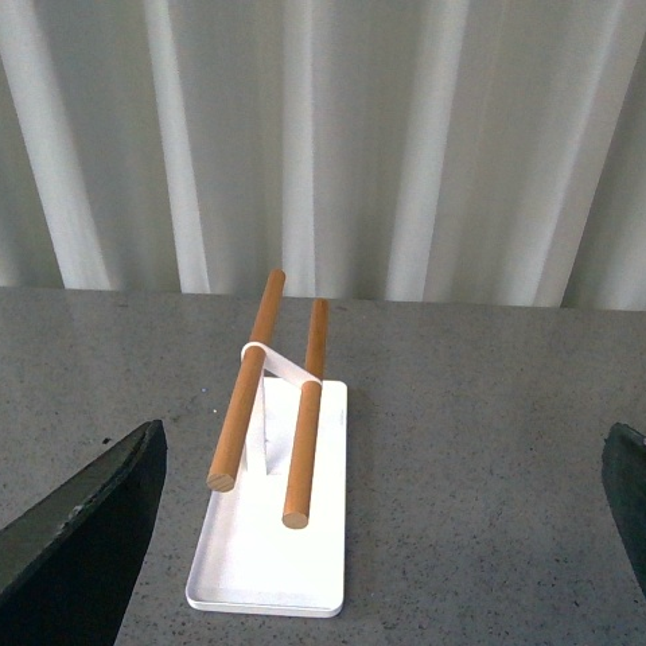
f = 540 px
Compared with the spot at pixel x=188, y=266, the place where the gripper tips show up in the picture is lower.
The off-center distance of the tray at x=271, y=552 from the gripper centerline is 5 centimetres to the left.
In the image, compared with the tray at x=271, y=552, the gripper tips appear higher.
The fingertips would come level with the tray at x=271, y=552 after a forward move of 18 centimetres.
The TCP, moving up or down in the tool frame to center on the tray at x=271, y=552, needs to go 26 centimetres down.
